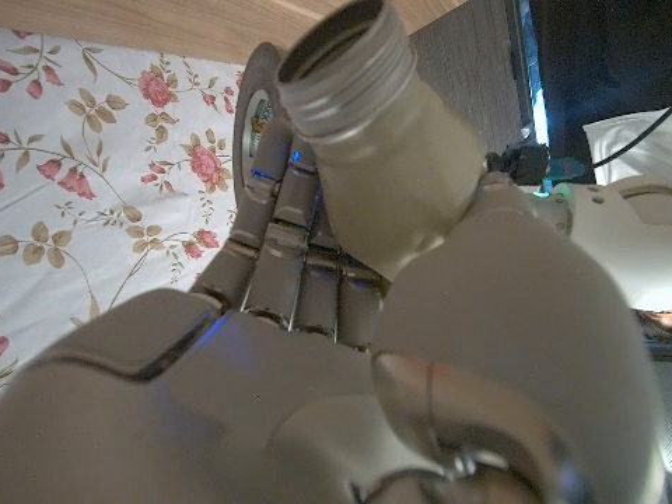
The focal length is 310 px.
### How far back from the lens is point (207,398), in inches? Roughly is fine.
2 inches.

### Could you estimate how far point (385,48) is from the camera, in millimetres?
74 millimetres.

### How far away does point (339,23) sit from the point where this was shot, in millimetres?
78 millimetres.

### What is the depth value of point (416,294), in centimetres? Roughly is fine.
7 centimetres.

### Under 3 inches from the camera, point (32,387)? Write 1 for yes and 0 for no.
1

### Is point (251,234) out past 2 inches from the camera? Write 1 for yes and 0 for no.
1

